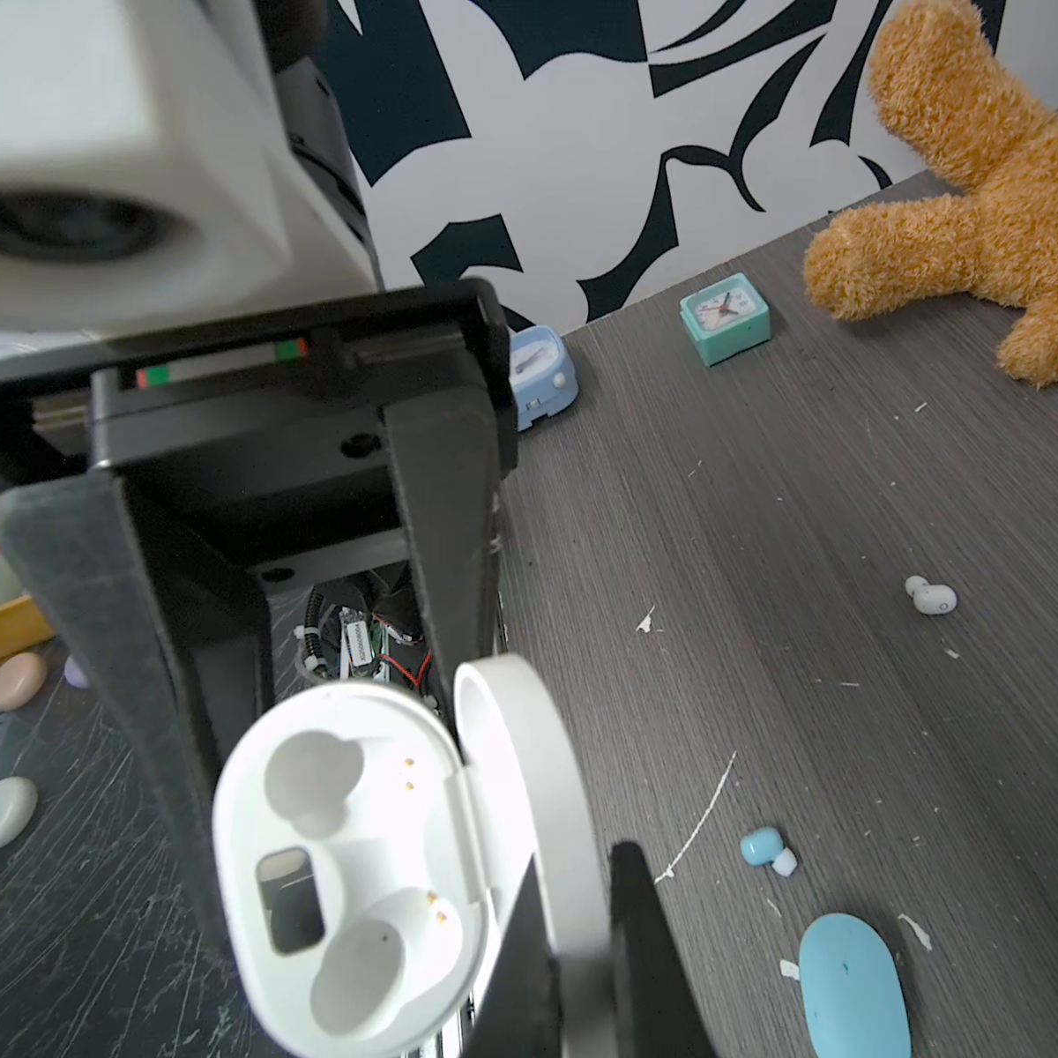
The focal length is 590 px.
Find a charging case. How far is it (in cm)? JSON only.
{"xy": [346, 852], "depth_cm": 9.3}
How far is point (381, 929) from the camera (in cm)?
9.6
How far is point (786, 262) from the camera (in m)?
0.555
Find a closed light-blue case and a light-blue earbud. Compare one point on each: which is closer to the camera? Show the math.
Closed light-blue case: at (855, 985), depth ≈ 25.1 cm
Light-blue earbud: at (764, 848), depth ≈ 30.0 cm
Compare the depths: 25.1 < 30.0
Closer: closed light-blue case
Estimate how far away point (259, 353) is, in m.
0.114
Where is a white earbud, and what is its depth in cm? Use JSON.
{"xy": [934, 595], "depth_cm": 34.0}
